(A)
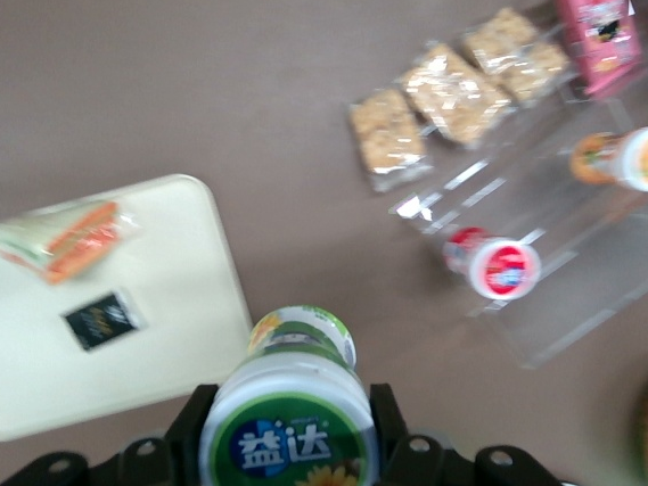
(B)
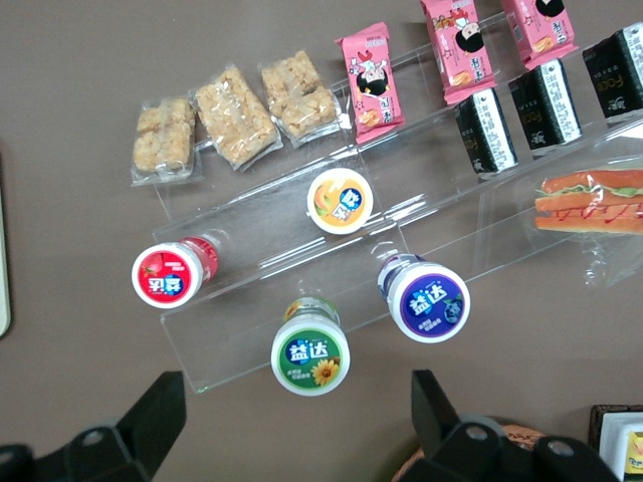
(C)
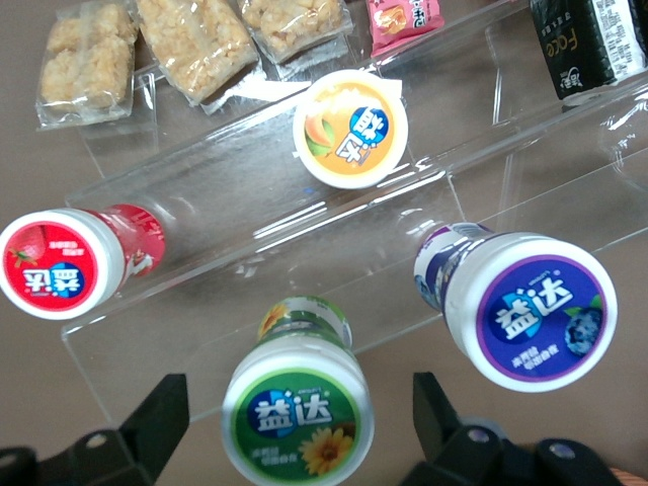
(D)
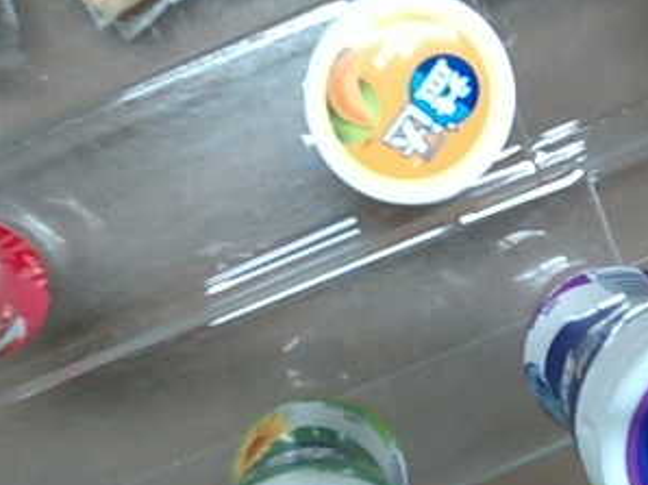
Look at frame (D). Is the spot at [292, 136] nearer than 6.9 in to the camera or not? no
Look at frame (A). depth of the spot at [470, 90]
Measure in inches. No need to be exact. 19
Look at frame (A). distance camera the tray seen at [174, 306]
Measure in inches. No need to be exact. 21
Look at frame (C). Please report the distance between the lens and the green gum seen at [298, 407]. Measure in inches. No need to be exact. 5
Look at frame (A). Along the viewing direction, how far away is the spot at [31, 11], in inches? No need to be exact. 19
